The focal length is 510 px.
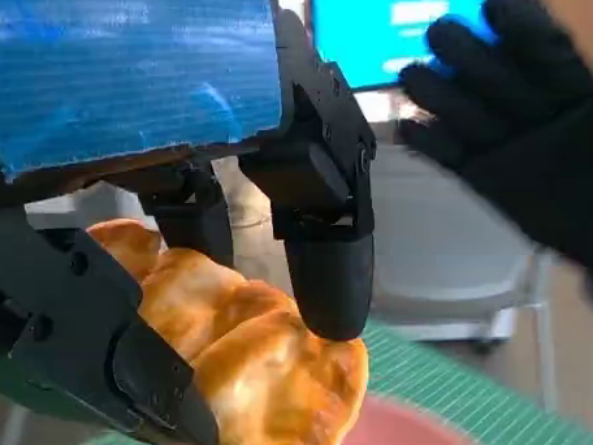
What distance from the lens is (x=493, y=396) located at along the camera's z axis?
46.5 centimetres

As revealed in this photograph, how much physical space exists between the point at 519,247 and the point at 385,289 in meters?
0.30

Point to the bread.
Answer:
(258, 381)

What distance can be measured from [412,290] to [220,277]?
105.4 centimetres

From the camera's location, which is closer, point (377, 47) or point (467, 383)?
point (467, 383)

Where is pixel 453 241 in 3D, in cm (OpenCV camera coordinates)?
(33.8, 4.1, 111.4)

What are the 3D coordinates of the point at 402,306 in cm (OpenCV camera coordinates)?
(24.1, 19.1, 117.2)

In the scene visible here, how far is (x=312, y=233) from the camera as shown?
135mm

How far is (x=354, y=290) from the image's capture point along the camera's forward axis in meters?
0.14

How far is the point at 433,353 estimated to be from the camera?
0.53 meters

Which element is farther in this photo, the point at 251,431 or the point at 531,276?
the point at 531,276

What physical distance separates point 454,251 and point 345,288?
3.397ft

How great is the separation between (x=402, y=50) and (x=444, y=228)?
0.45 m

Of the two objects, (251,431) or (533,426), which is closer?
(251,431)

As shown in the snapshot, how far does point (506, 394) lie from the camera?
1.529ft

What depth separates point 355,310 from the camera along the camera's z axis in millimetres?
142

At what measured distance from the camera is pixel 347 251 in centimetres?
13.5

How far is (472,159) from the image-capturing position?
0.793 ft
